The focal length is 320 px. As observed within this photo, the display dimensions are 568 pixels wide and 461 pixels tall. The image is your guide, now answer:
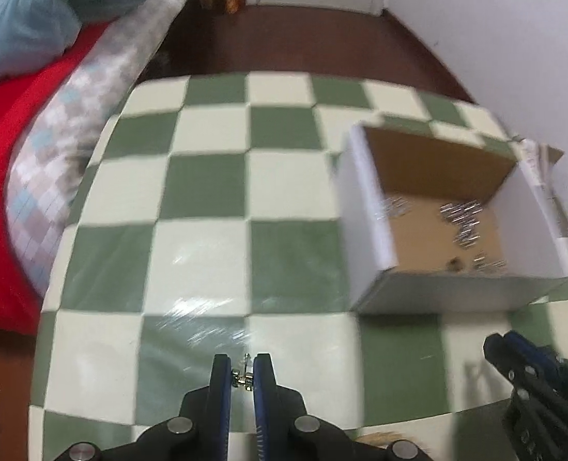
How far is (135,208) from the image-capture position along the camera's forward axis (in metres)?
0.25

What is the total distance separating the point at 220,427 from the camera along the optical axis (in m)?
0.07

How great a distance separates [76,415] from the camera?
0.16 m

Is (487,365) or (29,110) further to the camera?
(29,110)

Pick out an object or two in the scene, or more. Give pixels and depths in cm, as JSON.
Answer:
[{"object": "green-and-cream checked table", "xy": [196, 177], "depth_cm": 27.6}, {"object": "box", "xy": [361, 219], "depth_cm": 19.9}]

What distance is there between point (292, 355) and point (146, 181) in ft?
0.65

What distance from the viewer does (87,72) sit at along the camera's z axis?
37.4cm

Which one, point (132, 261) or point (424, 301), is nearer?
point (424, 301)

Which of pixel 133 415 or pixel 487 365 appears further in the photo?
pixel 487 365

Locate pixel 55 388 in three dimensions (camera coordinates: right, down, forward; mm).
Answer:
(-164, 111, 163)

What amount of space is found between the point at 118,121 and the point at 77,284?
208 millimetres

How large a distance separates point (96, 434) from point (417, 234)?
29.6cm

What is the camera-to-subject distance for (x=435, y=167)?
0.837 ft

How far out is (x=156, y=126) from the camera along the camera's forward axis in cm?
31.6

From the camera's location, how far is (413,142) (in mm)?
235

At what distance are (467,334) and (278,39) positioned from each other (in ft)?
5.34

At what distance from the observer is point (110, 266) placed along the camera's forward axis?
0.728ft

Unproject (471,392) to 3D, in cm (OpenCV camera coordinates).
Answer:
(15.1, 11.5, 19.1)
